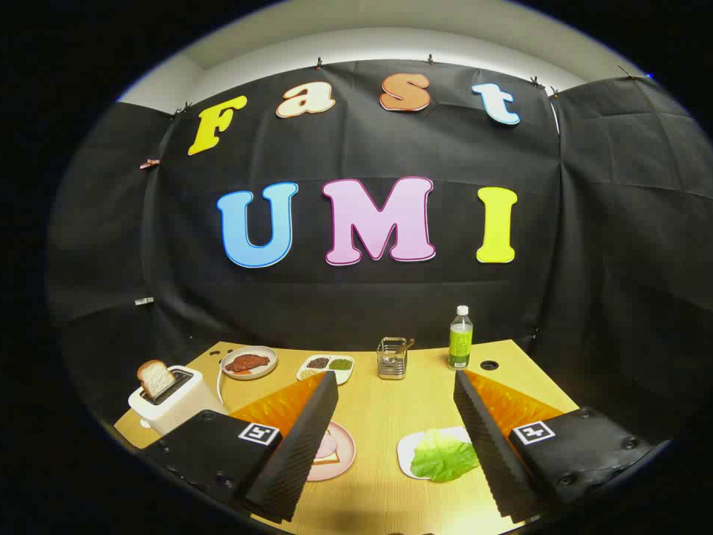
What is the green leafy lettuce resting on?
The lettuce is resting on a white plate.
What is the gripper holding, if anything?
Nothing
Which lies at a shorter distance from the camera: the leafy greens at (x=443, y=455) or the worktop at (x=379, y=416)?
leafy greens
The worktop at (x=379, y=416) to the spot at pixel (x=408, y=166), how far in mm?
853
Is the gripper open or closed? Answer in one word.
Open
